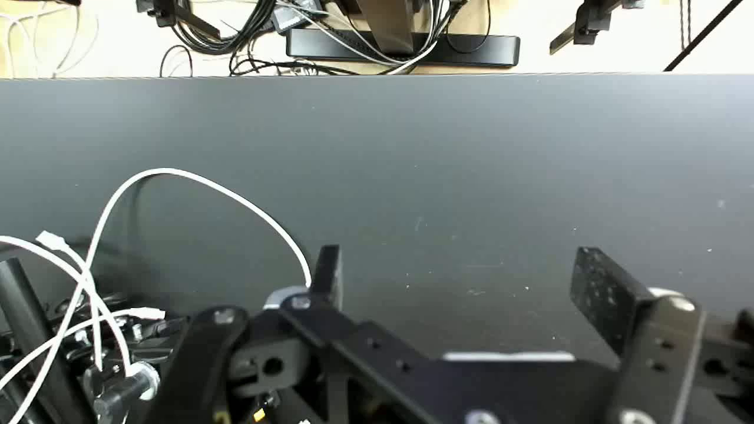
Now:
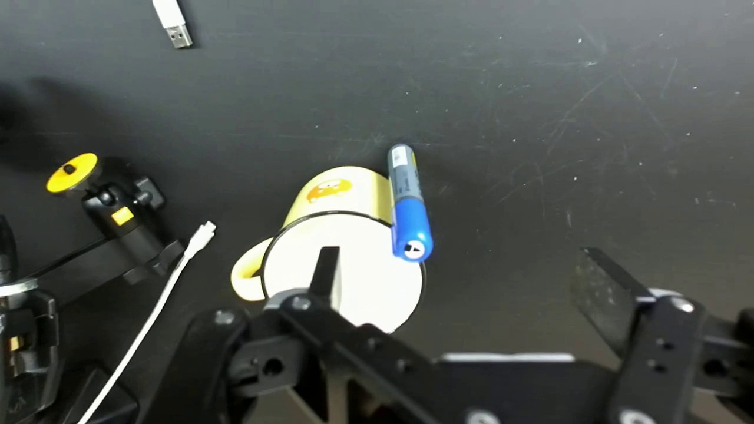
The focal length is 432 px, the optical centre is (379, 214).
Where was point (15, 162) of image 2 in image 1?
hidden
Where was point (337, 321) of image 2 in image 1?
on the gripper
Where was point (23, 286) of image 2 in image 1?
out of view
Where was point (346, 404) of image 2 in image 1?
on the gripper
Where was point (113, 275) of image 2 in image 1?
out of view
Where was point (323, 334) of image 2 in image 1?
on the gripper
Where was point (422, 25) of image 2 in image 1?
[456, 319]
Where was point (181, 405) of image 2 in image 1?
on the gripper
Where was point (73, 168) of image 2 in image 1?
hidden
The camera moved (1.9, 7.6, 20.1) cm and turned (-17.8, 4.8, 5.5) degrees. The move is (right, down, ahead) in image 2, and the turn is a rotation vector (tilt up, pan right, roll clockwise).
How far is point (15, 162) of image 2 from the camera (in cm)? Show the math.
In image 1: hidden, so can't triangulate
Depth by eye ≈ 31.0 cm
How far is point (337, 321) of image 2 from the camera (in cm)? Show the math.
In image 1: it moves with the camera, so can't triangulate
Depth by eye ≈ 10.5 cm
